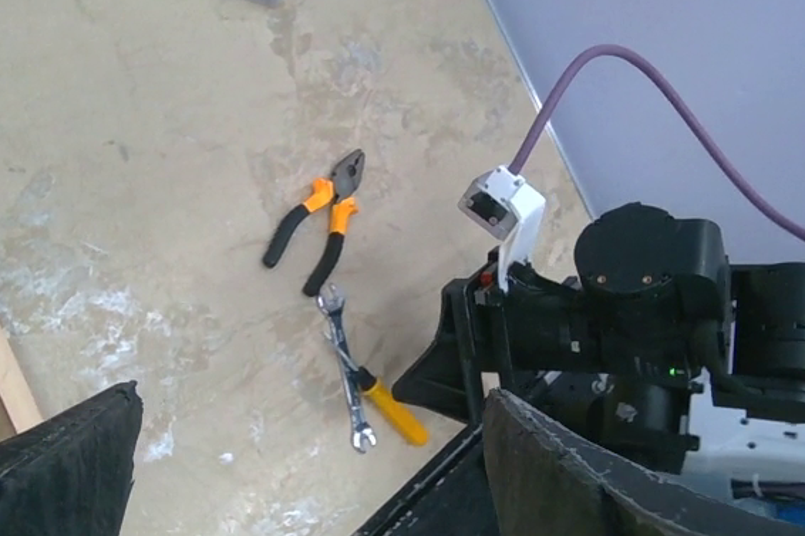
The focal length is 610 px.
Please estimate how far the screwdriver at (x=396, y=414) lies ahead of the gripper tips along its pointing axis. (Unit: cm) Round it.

Around 18 cm.

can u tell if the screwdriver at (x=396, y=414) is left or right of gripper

Right.

